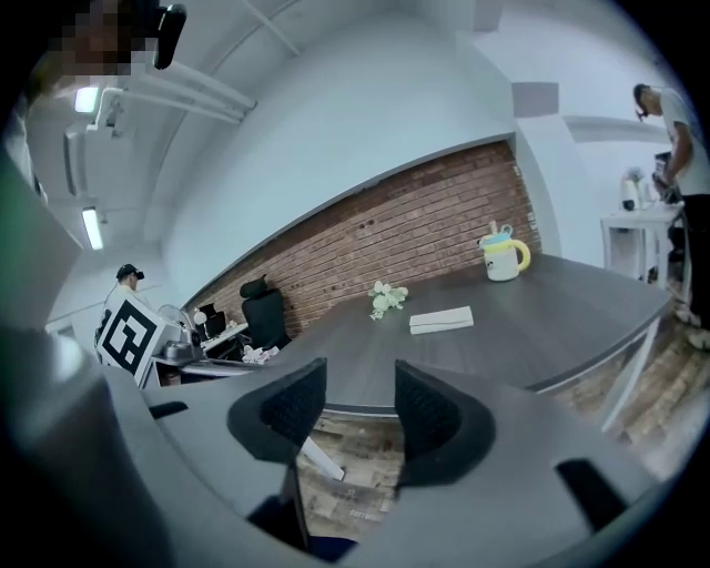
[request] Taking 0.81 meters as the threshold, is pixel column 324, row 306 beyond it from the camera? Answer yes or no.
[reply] Yes
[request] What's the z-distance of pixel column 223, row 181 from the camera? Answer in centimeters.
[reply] 126.6 centimeters
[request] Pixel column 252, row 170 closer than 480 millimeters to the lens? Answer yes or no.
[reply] No
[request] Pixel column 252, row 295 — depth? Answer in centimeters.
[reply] 138.2 centimeters
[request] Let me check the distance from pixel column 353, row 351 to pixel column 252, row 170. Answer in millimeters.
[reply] 1581 millimeters
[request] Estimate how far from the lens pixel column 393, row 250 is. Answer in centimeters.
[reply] 107.0 centimeters
